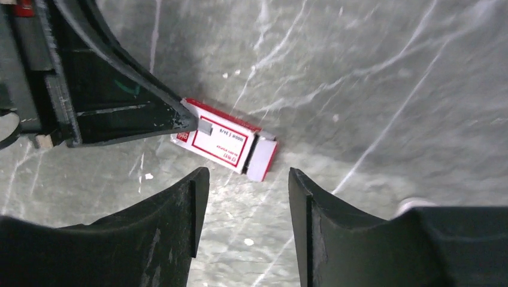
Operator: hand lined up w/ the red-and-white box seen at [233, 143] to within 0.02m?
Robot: No
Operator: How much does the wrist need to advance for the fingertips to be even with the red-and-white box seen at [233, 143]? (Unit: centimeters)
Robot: About 4.8cm
